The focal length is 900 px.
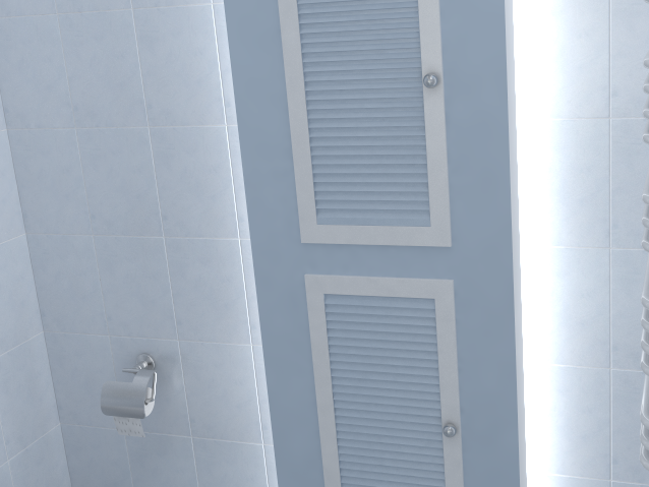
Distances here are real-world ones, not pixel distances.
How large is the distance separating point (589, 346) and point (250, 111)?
108cm

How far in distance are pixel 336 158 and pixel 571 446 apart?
40.5 inches

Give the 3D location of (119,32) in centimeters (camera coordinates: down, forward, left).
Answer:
(-60, 261, 58)

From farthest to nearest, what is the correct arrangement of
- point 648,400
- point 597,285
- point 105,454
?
point 105,454, point 597,285, point 648,400

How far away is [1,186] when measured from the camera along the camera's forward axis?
284 cm

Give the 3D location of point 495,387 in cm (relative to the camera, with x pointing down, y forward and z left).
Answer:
(37, 226, -43)

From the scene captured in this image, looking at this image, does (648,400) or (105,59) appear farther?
(105,59)

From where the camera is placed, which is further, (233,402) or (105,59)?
(233,402)

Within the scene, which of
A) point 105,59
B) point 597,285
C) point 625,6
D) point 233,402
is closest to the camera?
point 625,6

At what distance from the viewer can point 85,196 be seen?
9.25 feet

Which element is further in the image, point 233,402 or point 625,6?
point 233,402

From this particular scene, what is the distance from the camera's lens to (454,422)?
7.63 feet

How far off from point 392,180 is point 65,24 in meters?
1.13

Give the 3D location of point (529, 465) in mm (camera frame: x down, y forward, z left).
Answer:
(625, 2510, -577)

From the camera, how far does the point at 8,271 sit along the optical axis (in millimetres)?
2879

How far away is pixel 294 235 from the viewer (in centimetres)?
236

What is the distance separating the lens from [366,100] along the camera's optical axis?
7.14 feet

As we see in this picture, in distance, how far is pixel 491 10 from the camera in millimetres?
2006

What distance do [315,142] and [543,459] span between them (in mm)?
1088

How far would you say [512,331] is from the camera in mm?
2205

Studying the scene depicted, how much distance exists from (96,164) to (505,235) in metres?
1.30

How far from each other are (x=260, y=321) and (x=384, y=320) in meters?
0.36

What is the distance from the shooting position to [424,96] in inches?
83.1
